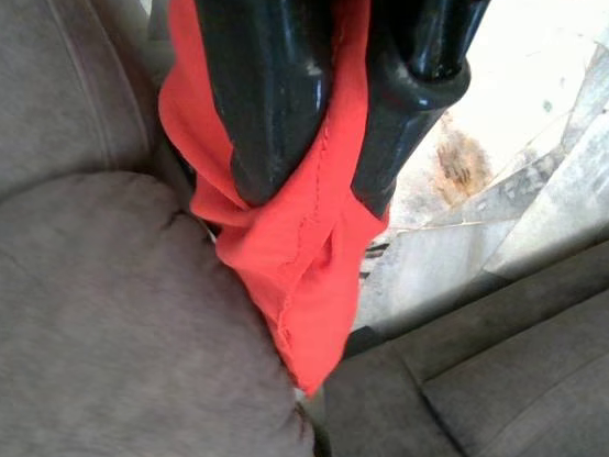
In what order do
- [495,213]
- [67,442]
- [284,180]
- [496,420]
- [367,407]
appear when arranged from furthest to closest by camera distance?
[495,213], [367,407], [496,420], [67,442], [284,180]

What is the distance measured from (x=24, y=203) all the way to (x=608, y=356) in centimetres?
93.1

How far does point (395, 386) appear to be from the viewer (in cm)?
88.9

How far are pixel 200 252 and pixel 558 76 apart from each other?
35.31 inches

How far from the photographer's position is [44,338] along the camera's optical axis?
0.216 m

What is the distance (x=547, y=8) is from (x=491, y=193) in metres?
0.369

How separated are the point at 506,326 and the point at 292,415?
2.505 feet

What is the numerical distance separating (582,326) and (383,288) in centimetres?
39.9

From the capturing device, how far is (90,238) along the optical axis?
0.767 feet

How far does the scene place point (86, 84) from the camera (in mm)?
284

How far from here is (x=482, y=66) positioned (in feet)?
2.679

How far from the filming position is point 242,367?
0.259 metres

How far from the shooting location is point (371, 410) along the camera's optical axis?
863 millimetres

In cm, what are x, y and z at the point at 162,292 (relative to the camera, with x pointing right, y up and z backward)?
(-7.7, -3.5, -23.5)

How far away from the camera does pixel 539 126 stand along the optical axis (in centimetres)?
92.4

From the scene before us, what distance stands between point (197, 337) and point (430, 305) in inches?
37.23

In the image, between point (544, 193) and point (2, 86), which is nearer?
point (2, 86)

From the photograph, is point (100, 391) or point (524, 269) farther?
point (524, 269)

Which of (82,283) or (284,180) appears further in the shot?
(82,283)

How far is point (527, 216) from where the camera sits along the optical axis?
3.428 feet

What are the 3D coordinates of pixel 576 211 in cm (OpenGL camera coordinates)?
(67.2, 4.2, -108.5)

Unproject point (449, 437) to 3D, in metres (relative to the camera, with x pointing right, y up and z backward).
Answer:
(0.262, -0.381, -0.787)

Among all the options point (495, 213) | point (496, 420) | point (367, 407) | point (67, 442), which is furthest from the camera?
point (495, 213)
